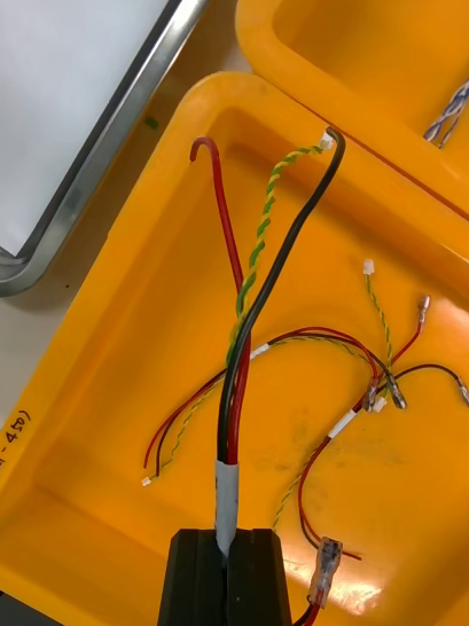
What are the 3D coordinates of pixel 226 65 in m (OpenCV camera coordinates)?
(-0.005, -0.138, 0.254)

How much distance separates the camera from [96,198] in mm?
272

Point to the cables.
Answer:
[242,300]

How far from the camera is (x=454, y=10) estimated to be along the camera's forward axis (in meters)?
0.24

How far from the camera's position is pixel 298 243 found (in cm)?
27.1

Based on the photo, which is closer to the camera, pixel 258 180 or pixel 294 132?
pixel 294 132

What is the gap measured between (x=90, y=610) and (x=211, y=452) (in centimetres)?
11.6

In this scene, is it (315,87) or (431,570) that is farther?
(431,570)

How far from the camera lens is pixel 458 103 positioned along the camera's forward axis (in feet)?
0.81

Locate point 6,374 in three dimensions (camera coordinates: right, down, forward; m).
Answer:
(-0.153, 0.041, 0.300)

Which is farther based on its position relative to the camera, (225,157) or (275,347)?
(275,347)

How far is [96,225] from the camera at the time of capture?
0.904 feet

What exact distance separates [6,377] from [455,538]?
12.85 inches

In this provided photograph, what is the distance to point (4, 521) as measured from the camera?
27.3 centimetres

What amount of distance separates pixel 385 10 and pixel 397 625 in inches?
15.81

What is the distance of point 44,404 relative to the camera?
0.755 ft

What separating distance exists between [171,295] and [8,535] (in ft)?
0.58

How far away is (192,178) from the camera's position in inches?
8.79
